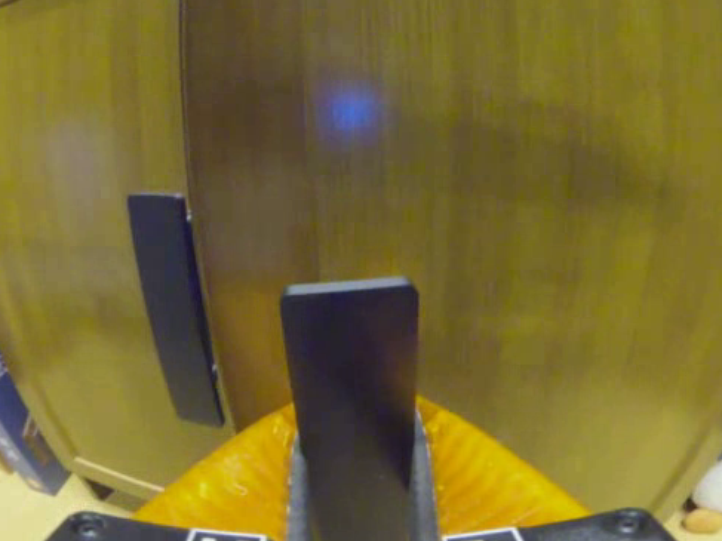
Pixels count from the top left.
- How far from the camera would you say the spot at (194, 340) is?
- 0.221 m
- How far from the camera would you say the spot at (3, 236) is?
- 0.249 m
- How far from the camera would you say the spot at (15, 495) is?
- 0.416 m
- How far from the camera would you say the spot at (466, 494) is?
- 0.096 m
